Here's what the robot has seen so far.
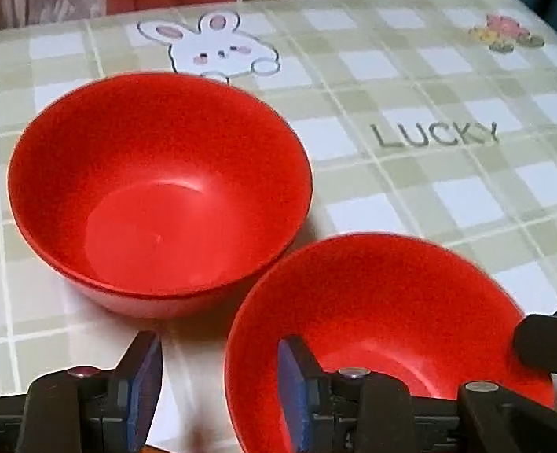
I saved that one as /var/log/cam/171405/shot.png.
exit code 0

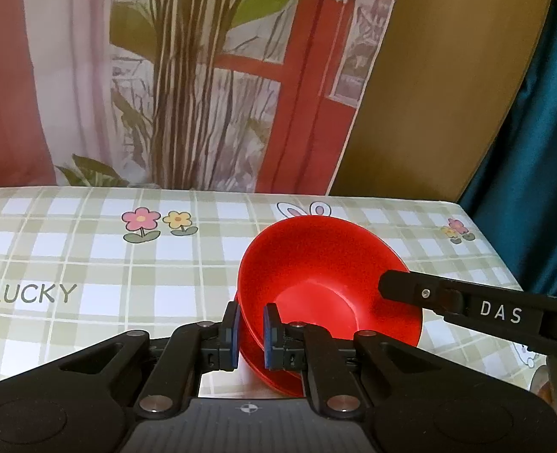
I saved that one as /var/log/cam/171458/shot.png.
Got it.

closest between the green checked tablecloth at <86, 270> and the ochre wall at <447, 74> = green checked tablecloth
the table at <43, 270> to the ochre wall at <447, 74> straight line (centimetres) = 52
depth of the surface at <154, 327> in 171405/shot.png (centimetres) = 22
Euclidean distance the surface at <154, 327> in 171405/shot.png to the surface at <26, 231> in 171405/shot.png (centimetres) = 6
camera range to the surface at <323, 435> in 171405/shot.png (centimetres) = 10
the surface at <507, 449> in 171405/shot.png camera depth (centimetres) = 7
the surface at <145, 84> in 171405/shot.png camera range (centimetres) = 24
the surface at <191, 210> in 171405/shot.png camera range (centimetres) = 25
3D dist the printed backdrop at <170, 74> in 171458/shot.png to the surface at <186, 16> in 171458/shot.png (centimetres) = 7
